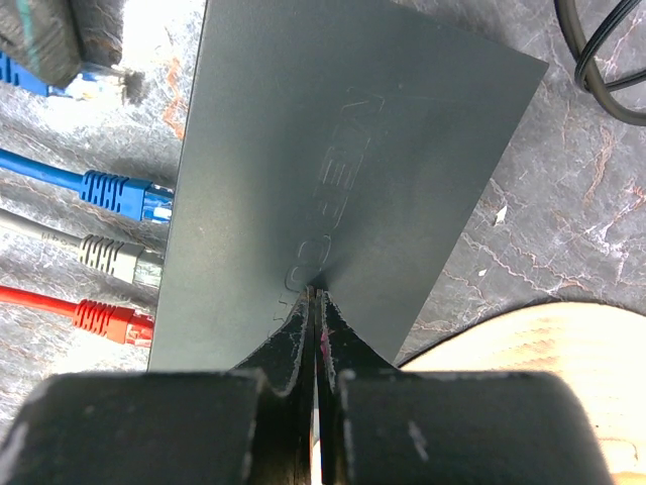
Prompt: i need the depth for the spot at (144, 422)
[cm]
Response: 3.1cm, roughly.

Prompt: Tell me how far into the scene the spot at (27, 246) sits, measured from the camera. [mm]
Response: It's roughly 165mm from the lens.

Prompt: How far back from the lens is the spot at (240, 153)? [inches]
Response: 4.8in.

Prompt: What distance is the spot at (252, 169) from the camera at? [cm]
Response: 12.5cm or so.

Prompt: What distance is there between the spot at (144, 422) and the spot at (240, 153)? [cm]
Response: Best guess: 10.1cm.

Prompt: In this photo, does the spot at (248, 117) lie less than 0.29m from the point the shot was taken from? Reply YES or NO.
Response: YES.

